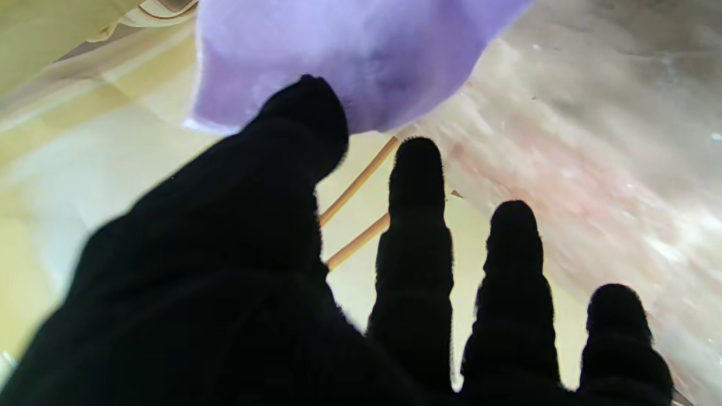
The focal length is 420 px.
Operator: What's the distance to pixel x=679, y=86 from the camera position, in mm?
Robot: ~112 millimetres
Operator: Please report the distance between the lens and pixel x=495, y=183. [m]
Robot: ~0.299 metres
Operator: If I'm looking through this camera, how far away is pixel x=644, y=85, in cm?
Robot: ~12.2 centimetres
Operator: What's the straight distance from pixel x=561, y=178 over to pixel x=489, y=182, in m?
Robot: ~0.094 metres
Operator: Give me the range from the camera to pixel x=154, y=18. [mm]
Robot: ~567 millimetres
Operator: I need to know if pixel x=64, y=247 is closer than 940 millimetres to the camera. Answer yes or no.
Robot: yes
